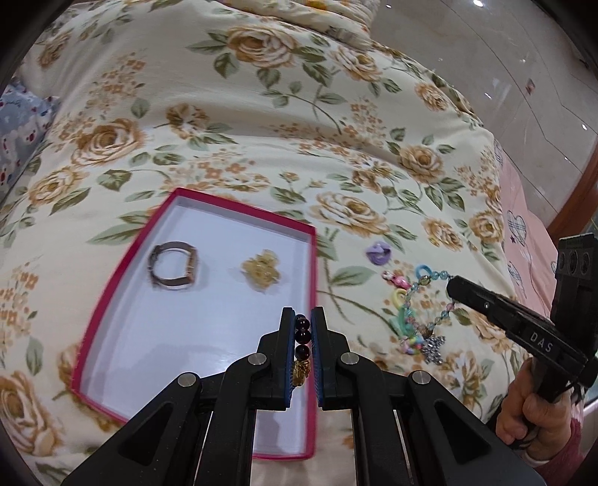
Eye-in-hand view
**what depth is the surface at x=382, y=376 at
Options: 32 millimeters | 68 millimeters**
68 millimeters

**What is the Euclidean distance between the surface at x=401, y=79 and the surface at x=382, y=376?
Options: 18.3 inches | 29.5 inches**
29.5 inches

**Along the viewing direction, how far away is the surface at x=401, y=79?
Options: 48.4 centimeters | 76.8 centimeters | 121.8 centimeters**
48.4 centimeters

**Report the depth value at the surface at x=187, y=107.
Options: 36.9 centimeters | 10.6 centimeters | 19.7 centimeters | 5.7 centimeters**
36.9 centimeters

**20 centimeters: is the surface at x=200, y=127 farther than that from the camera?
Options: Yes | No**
Yes

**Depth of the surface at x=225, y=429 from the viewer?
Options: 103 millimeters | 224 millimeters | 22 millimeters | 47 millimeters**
47 millimeters

